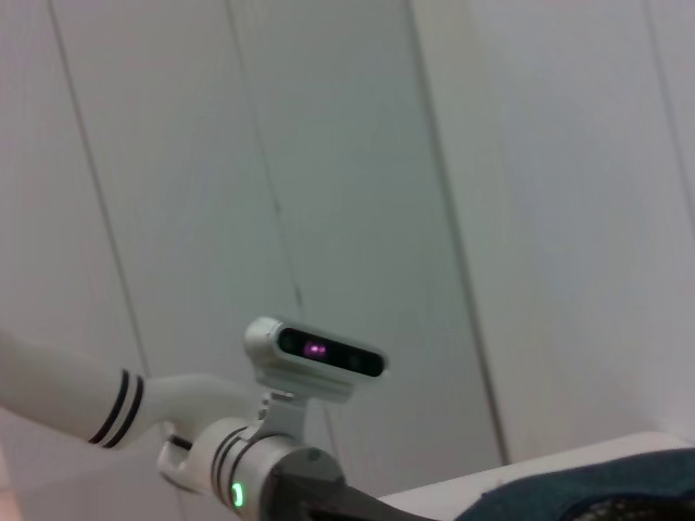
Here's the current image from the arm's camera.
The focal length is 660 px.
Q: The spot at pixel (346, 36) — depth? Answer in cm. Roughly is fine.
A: roughly 124cm
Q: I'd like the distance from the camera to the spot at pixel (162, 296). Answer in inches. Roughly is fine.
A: roughly 52in
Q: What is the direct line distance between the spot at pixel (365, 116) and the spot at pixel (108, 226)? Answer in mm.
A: roughly 547mm
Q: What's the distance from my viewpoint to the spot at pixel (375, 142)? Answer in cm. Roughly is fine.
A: roughly 125cm
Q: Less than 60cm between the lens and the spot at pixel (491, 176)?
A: no
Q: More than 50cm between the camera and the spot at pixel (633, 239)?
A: yes
